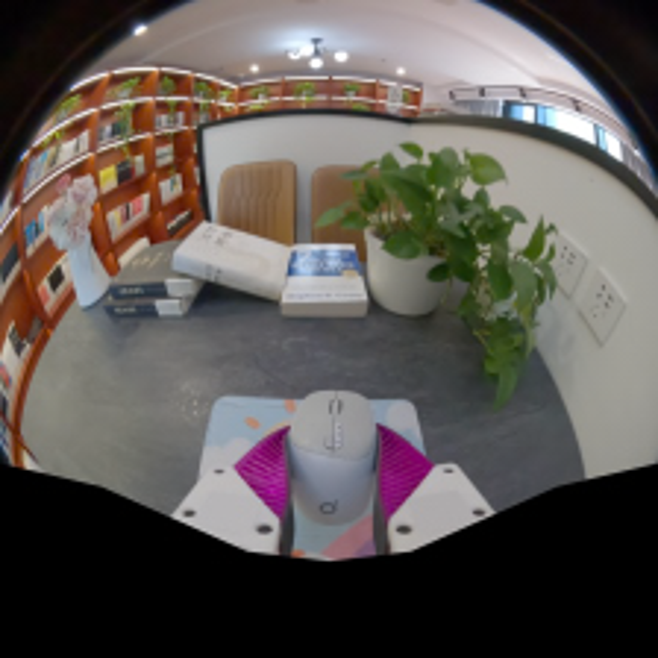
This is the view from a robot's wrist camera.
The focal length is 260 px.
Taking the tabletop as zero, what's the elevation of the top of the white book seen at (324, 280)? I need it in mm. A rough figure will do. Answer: Its top is 33 millimetres up.
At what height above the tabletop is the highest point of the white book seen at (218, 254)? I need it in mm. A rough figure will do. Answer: It reaches 105 millimetres.
